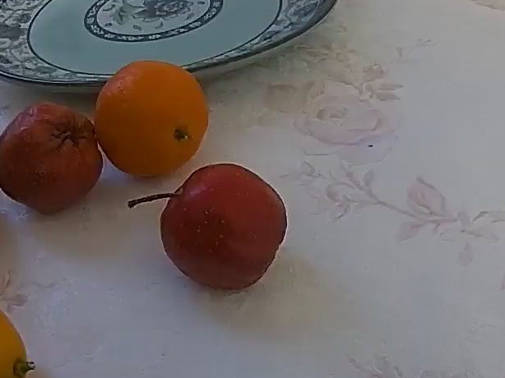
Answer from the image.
Relative to the photo, should the orange fruit seen at (x=150, y=117) be pushed down or up so it arrives at the red apple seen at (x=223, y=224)? Answer: Down.
Assuming the camera doesn't move, which way should the orange fruit seen at (x=150, y=117) be pushed sideways so it sits in the horizontal centre of the image? Answer: Right.
Compared with 70 millimeters, is the orange fruit seen at (x=150, y=117) wider? Answer: No.
Does the red apple have a width below 19 millimeters? Answer: No.
